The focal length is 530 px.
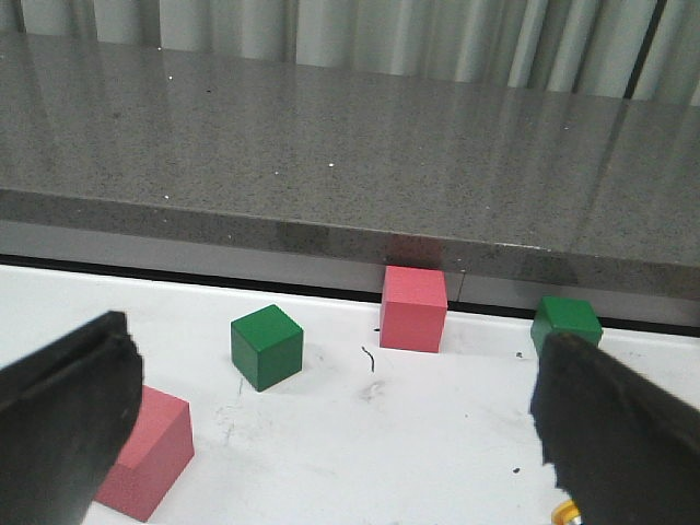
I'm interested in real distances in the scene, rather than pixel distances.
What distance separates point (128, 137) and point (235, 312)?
0.297 meters

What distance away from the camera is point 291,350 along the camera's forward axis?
0.483 meters

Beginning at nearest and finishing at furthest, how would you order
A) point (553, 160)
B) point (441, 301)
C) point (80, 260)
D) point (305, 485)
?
point (305, 485)
point (441, 301)
point (80, 260)
point (553, 160)

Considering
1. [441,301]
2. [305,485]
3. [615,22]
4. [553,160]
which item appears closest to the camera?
[305,485]

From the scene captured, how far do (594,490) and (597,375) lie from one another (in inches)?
0.74

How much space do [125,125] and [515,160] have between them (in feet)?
1.766

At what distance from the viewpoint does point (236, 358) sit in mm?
495

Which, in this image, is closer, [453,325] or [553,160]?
[453,325]

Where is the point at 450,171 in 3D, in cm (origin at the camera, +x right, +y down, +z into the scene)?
(12.9, -8.7, 69.9)

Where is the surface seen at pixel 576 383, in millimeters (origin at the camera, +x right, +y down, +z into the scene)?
(36, 23, 87)

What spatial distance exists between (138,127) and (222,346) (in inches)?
14.39

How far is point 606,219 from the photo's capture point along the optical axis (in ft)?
2.028

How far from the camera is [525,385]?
0.516 m

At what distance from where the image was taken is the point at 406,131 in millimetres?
808

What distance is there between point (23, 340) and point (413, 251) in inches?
15.32

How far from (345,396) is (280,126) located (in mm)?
440

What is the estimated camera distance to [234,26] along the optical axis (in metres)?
1.100

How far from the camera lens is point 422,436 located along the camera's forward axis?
45.5 centimetres

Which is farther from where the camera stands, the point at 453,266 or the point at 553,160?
the point at 553,160

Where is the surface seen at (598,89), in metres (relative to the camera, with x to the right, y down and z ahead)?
(0.503, -0.303, 1.097)

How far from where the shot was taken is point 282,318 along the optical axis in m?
0.494

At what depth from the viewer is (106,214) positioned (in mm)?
569

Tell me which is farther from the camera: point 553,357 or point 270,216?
point 270,216
